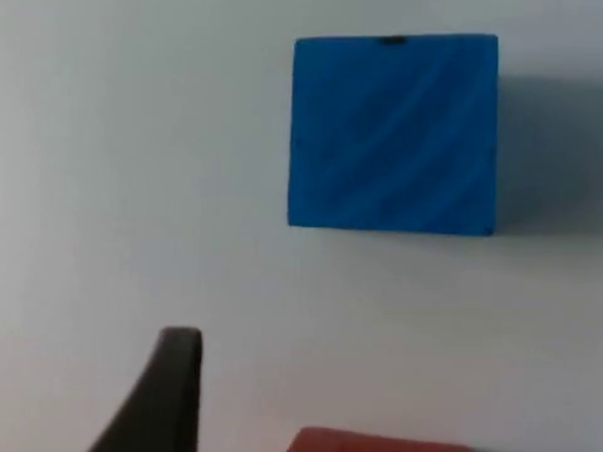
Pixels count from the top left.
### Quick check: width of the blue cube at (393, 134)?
about 0.048 m

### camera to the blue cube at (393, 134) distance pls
about 0.187 m

